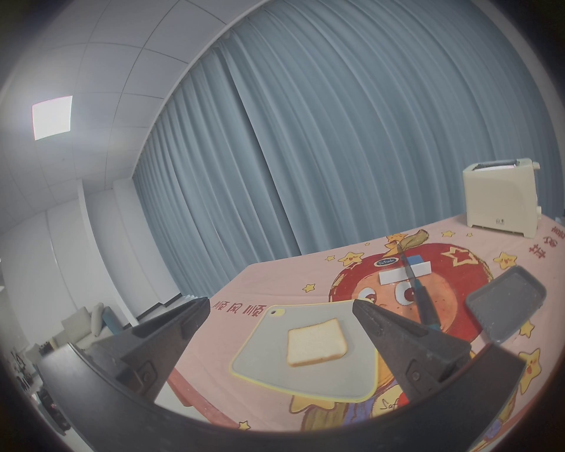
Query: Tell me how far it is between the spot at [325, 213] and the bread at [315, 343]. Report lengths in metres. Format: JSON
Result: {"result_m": 0.904}
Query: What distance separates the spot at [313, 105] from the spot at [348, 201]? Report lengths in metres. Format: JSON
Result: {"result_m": 0.669}
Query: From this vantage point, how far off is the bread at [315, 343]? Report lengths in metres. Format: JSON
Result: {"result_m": 0.213}
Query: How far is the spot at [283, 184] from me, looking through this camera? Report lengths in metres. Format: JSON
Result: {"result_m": 1.067}
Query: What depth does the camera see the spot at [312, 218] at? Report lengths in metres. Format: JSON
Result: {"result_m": 1.073}
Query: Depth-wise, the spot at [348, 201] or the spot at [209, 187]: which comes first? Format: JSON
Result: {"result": "spot at [348, 201]"}
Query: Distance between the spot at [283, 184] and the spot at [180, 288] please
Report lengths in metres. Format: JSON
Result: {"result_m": 3.120}
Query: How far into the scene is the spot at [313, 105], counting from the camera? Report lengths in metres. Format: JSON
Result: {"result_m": 0.819}
